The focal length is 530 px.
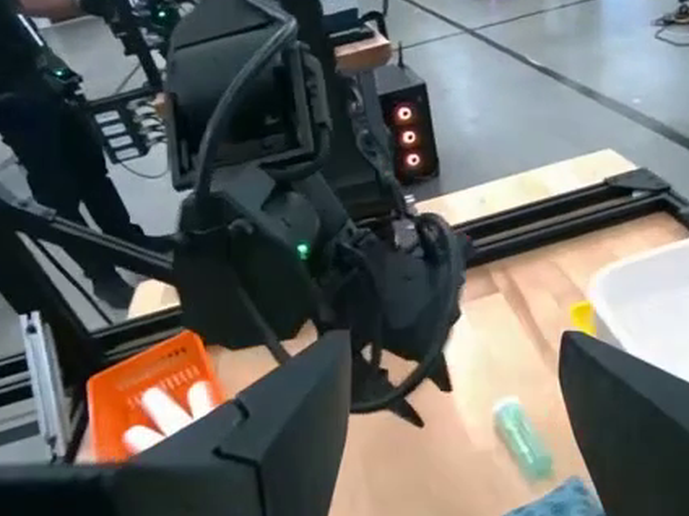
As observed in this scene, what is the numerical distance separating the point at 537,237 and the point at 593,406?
22.66 inches

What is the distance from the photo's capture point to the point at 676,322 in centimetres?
25.9

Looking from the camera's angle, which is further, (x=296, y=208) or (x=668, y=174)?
(x=668, y=174)

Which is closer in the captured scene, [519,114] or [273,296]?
[273,296]

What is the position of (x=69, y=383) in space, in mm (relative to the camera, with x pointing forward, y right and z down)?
(624, -302, 140)

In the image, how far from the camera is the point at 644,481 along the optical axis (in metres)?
0.07

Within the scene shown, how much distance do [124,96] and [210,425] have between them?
6.359 ft

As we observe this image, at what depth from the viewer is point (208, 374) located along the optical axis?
1.779 feet

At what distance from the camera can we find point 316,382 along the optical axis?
0.268 feet

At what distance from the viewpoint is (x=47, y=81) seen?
179.0 cm

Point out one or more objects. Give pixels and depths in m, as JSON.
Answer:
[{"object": "pale green vial", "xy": [520, 435], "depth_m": 0.423}]

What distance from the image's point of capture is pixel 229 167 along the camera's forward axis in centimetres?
25.6

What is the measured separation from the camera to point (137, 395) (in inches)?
22.39

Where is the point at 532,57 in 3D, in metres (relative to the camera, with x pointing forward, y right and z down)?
(3.741, 1.386, -1.480)

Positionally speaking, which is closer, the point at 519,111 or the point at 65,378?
the point at 65,378

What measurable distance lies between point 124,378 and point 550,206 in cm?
53.3

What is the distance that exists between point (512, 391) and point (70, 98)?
5.944ft

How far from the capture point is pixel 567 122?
273.9 centimetres
